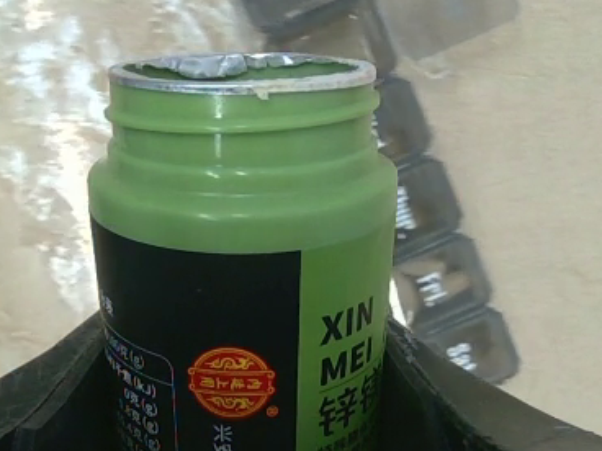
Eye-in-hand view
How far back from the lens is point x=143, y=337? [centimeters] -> 9.4 centimeters
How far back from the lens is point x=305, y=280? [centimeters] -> 9.0 centimeters
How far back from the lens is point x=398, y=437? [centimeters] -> 10.6 centimeters
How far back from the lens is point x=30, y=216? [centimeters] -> 23.4 centimeters
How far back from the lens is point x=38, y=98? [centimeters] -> 22.7 centimeters
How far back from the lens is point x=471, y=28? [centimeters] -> 20.9 centimeters
